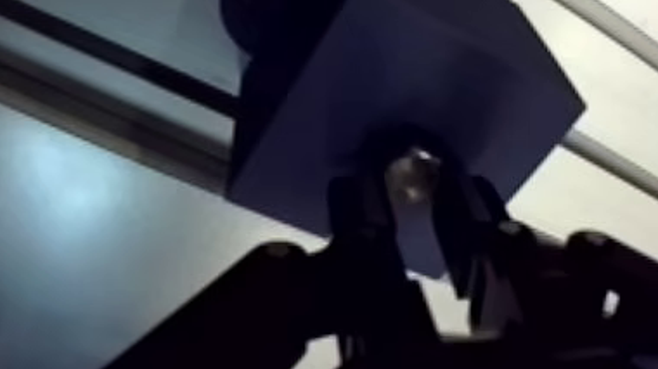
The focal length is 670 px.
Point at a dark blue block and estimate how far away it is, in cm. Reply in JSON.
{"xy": [393, 47], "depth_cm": 16.4}
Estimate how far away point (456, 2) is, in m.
0.185
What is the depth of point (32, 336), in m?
0.301
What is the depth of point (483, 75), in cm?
16.8
